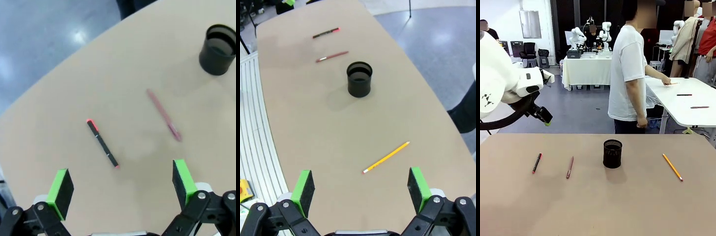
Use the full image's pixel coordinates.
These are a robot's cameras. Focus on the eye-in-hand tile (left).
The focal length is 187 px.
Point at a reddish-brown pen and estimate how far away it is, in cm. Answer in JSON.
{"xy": [164, 115], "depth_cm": 41.7}
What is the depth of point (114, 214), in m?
0.402
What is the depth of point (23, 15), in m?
1.967
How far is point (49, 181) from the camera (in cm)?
45.5
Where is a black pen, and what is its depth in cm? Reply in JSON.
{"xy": [103, 144], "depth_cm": 42.9}
